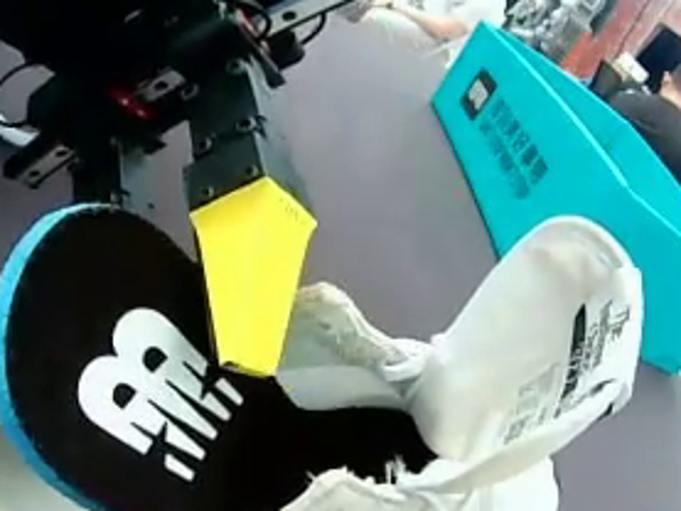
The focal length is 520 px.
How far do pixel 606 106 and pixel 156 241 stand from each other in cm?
75.8

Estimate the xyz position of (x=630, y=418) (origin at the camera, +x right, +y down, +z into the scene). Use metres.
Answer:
(0.276, 0.131, 0.410)

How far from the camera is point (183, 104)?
0.444 feet

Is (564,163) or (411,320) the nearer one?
(411,320)

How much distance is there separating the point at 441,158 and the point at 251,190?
0.468 metres

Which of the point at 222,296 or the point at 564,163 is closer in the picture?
the point at 222,296

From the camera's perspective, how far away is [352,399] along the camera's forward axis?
0.153 meters

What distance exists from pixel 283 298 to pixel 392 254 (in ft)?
0.883

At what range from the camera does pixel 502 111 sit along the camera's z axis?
1.686ft

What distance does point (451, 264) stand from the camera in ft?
1.352

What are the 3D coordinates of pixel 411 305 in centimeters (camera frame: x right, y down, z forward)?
(4.9, 3.3, 35.0)

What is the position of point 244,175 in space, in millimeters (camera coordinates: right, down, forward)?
(-21, -18, 115)

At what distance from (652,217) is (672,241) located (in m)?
0.041

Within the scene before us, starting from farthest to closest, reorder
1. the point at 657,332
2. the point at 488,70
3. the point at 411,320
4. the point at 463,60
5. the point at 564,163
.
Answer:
the point at 463,60, the point at 488,70, the point at 657,332, the point at 564,163, the point at 411,320

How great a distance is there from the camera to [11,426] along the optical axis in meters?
0.068

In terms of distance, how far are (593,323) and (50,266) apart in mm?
126

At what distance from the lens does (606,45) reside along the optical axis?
4.670 meters

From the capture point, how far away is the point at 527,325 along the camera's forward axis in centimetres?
14.3

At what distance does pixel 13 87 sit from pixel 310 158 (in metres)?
0.247

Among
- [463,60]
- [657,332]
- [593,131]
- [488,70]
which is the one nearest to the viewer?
[657,332]

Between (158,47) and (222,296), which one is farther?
(158,47)

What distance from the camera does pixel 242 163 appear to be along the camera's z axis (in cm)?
11.7

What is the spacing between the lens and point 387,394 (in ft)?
0.514
